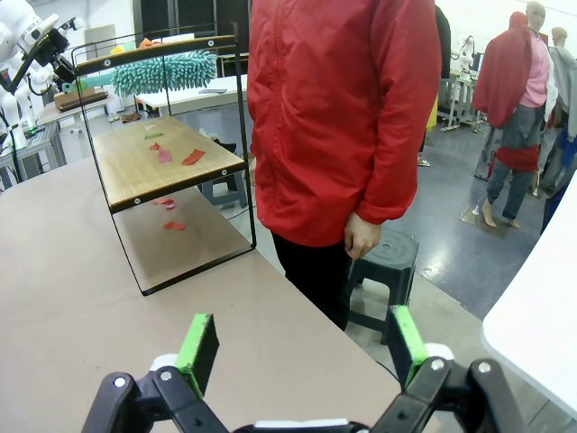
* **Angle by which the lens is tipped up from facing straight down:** 57 degrees
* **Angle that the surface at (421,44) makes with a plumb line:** 9 degrees
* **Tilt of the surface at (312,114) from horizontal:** 85 degrees
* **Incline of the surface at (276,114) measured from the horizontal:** 82 degrees
